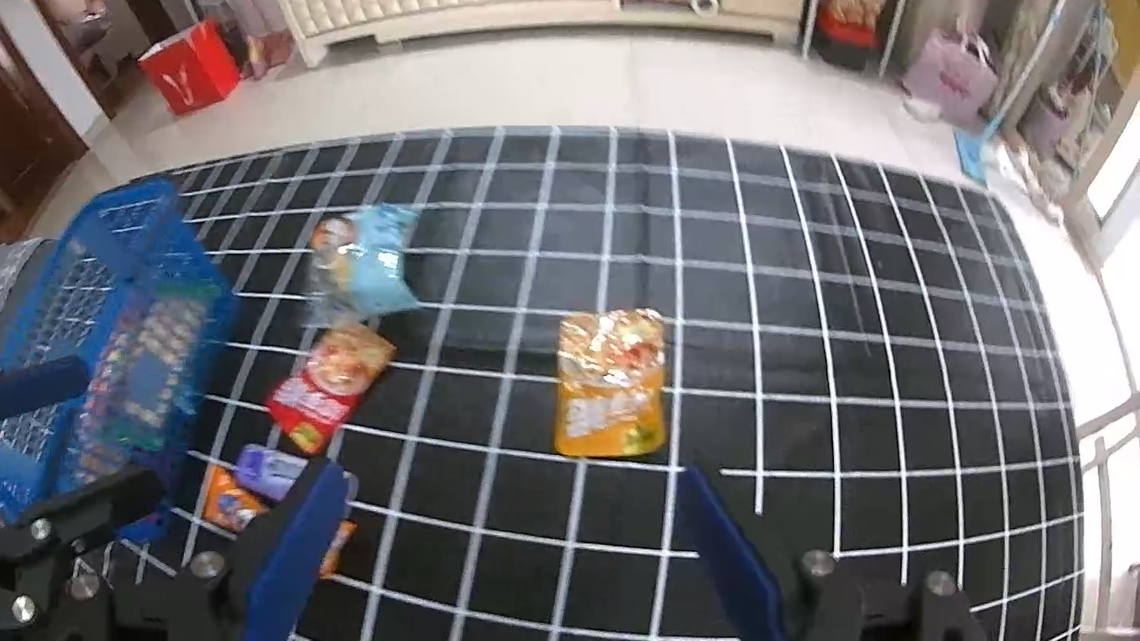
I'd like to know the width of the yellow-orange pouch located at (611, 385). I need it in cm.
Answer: 6.3 cm.
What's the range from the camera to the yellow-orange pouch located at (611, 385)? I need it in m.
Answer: 0.278 m.
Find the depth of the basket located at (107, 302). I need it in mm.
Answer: 214 mm.
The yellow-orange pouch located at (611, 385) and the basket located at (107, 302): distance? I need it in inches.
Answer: 12.2 in.
